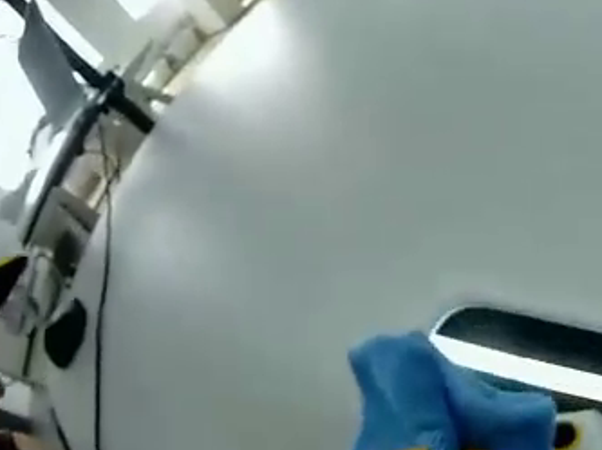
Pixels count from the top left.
The distance from the camera to the spot at x=225, y=31 is 4.107 m.
Going straight from the spot at x=588, y=333 to the spot at x=460, y=389 covers 0.055 m.
Straight-line distance, the spot at x=490, y=365 to the spot at x=573, y=400: 0.035 m.
The spot at x=573, y=400 sits 0.096 m from the camera.
